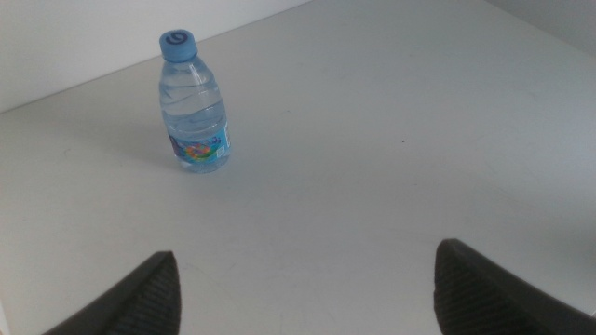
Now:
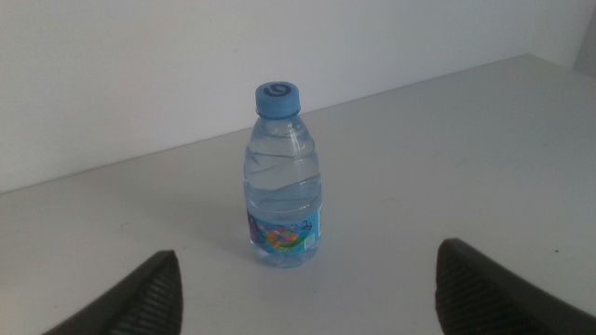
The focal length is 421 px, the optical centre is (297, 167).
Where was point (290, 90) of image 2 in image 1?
[187, 38]
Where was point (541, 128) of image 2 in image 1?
[415, 39]
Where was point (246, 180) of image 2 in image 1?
[162, 108]
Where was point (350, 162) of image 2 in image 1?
[256, 80]
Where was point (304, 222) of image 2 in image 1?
[214, 138]
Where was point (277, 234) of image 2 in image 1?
[193, 148]
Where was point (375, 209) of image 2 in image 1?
[276, 120]
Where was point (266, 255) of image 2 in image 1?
[189, 165]
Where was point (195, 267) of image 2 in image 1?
[132, 179]
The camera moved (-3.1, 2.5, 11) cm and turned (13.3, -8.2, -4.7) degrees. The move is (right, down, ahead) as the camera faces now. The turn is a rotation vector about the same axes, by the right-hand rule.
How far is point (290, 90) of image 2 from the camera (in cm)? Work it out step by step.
Same point in image 1: (187, 38)
Lens distortion: small
Corrected for the turn = (187, 38) rotated by (-13.3, 8.2, 4.7) degrees = (259, 136)
Parallax in y = 136 − 90 = 46 px
Pixels from centre = 136 − 167 = -31 px
Depth = (focal length × move down − pixels from centre × move ahead) ÷ parallax = (421 × 2.5 − (-31) × 11) ÷ 46 = (1052.5 − (-341)) ÷ 46 = 1393.5 ÷ 46 = 30.3 cm
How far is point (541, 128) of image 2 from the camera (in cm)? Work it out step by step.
Same point in image 1: (415, 39)
Lens distortion: small
Corrected for the turn = (415, 39) rotated by (-13.3, 8.2, 4.7) degrees = (483, 149)
Parallax in x = 483 − 541 = -58 px
Pixels from centre = 483 − 297 = 186 px
Depth = (focal length × move right − pixels from centre × move ahead) ÷ parallax = (421 × (-3.1) − 186 × 11) ÷ (-58) = (-1305.1 − 2046) ÷ (-58) = -3351.1 ÷ (-58) = 57.8 cm
